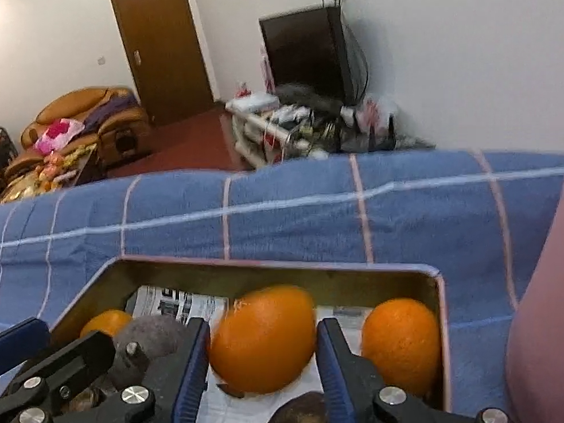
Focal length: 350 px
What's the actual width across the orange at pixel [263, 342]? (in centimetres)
Approximately 3.3 centimeters.
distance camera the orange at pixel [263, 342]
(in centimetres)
10.2 centimeters.
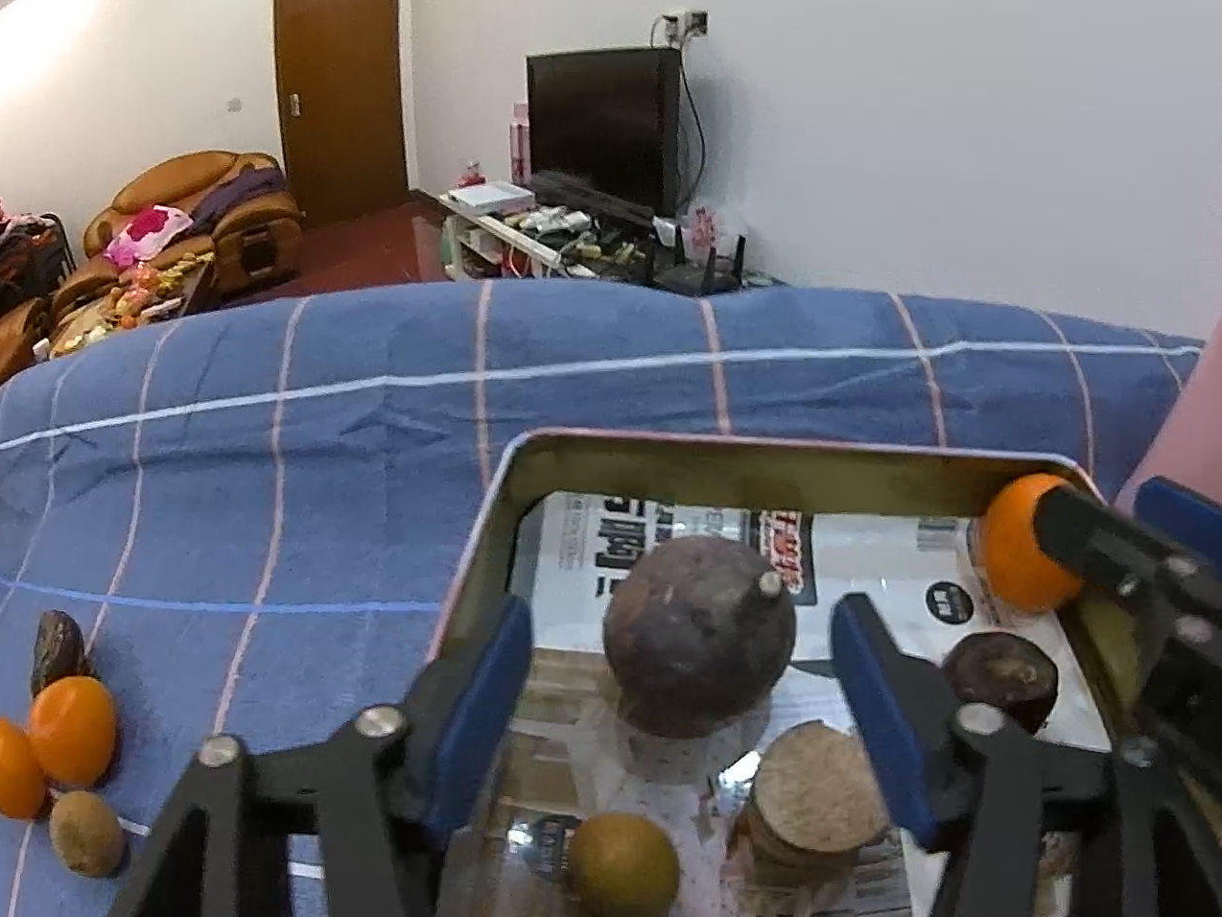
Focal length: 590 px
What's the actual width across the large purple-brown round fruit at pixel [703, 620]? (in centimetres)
Approximately 4.7 centimeters.
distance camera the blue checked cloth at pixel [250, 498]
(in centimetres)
19.2 centimeters.
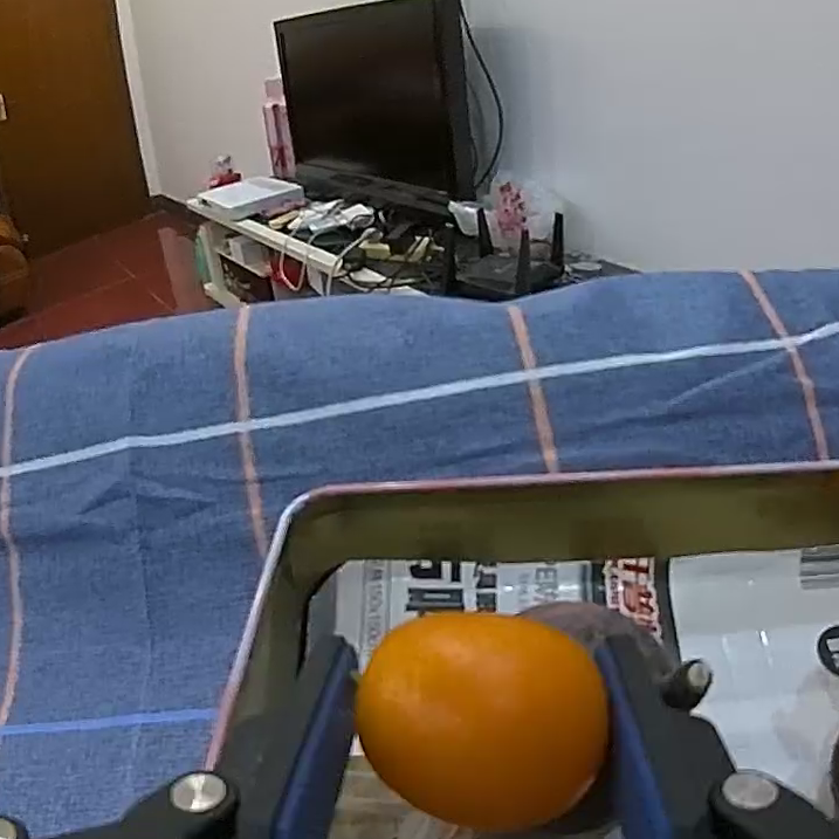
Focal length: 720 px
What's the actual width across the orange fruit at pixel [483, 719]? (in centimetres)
Approximately 3.7 centimeters.
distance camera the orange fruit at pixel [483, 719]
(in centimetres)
9.4 centimeters.
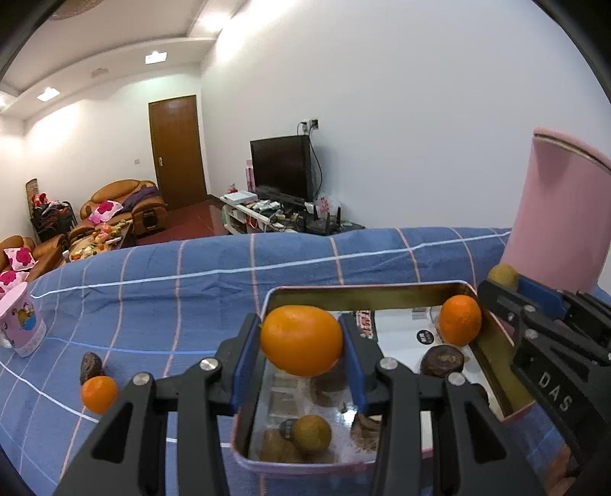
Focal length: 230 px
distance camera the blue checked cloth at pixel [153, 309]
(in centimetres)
22.8 centimeters.
